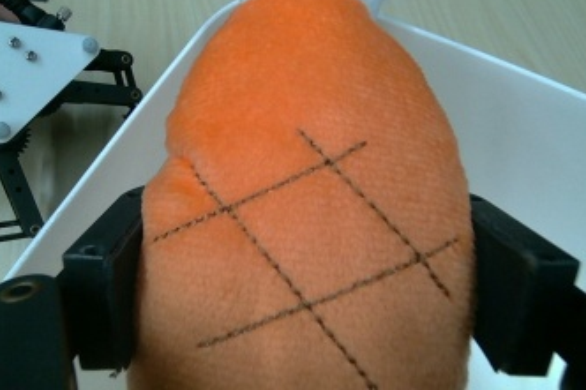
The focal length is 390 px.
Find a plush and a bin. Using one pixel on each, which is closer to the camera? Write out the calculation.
Plush: pixel (300, 143), depth ~ 6.9 cm
Bin: pixel (530, 135), depth ~ 15.9 cm
Depths: 6.9 < 15.9
Answer: plush
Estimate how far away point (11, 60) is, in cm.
15.4
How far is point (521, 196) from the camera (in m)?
0.190
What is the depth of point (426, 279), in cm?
6.8
